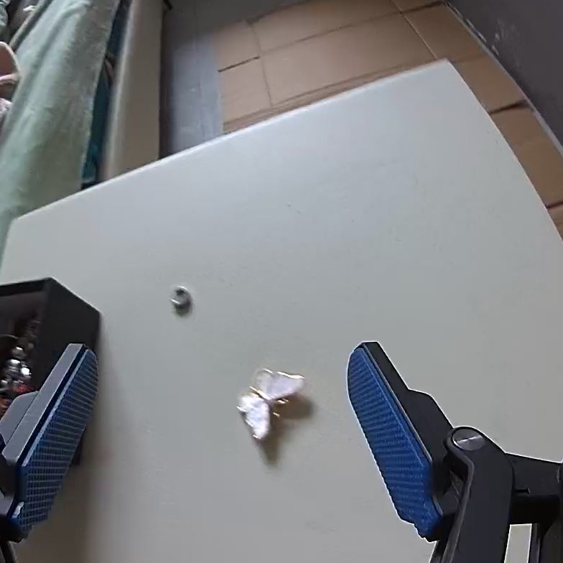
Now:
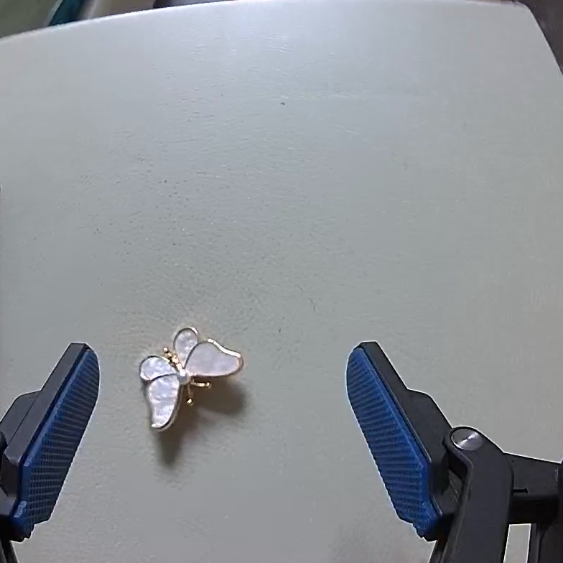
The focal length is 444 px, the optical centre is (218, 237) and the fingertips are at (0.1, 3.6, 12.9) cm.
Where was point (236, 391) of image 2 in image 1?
[305, 401]
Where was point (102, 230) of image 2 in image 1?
[186, 323]
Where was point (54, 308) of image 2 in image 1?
[165, 384]
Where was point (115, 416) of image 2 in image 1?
[228, 441]
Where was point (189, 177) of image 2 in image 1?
[237, 272]
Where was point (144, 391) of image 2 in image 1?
[244, 419]
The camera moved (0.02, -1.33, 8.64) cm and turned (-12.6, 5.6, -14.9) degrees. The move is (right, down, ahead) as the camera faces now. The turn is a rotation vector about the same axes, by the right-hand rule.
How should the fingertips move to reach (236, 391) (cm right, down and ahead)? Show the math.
Match in image 1: (305, 401)
Lens distortion: too large to triangulate
Estimated depth: about 15.7 cm
Right of the camera: about 0.7 cm
Down from the camera: about 5.7 cm
Offset = (right, down, depth) - fingertips = (0.7, 5.7, 15.7) - (0.1, 3.6, 12.9) = (0.6, 2.1, 2.8) cm
If I closed now, would that point be between the fingertips? no
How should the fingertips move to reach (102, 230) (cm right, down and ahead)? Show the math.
Match in image 1: (186, 323)
Lens distortion: too large to triangulate
Estimated depth: about 19.9 cm
Right of the camera: about -5.4 cm
Down from the camera: about -0.4 cm
Offset = (right, down, depth) - fingertips = (-5.4, -0.4, 19.9) - (0.1, 3.6, 12.9) = (-5.5, -4.0, 7.0) cm
If I closed now, would that point be between the fingertips? no
